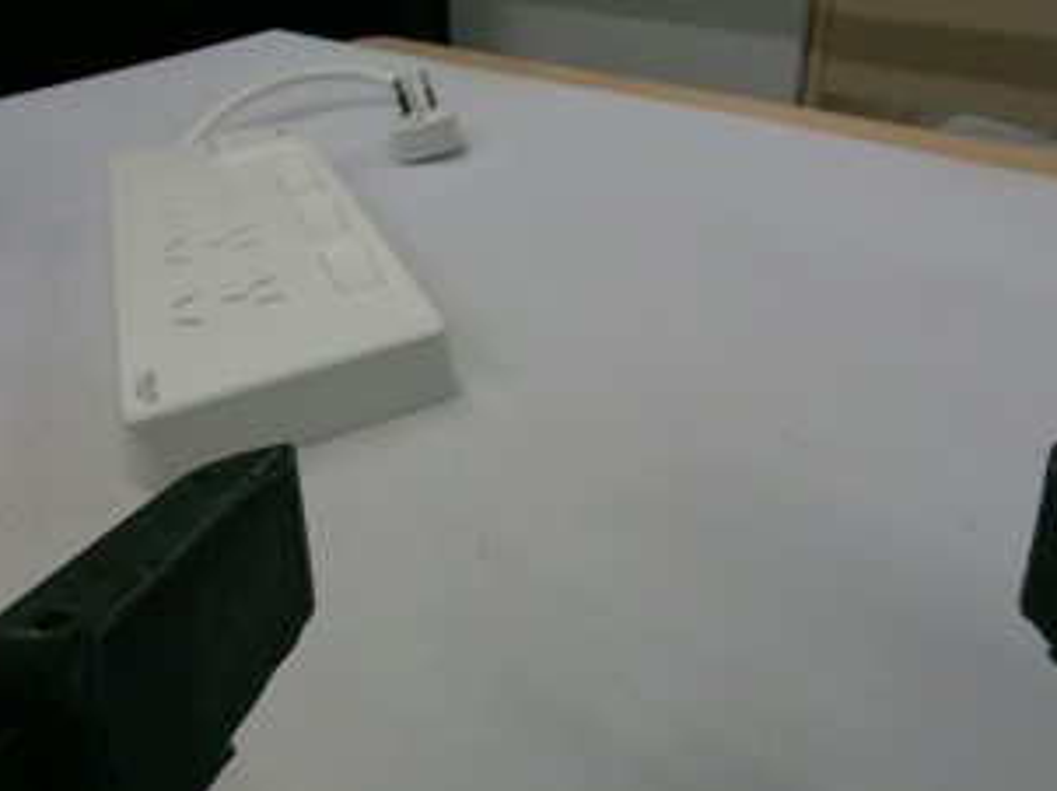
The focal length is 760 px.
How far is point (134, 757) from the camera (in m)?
0.061
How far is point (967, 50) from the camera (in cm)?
126.6
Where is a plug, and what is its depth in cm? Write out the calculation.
Location: (425, 127)
Edge pixels: (410, 73), (430, 155)
Apparent size = √((430 − 410)² + (155 − 73)²) = 84 px
True size ≈ 4.3 cm
Depth = focal length × true size ÷ apparent size = 760 × 4.3 ÷ 84 = 38.9 cm
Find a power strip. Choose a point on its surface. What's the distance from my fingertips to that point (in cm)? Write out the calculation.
Where the fingertips would meet: at (657, 464), depth ≈ 11.2 cm
Power strip: at (281, 337), depth ≈ 21.1 cm
Forward = object depth − fingertip depth = 21.1 − 11.2 = 9.9 cm
Right of the fingertips ≈ -9.6 cm
Down from the fingertips ≈ -2.9 cm
Distance = √(forward² + right² + down²) = √(9.9² + (-9.6)² + (-2.9)²) = 14.1 cm
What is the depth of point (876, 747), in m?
0.139
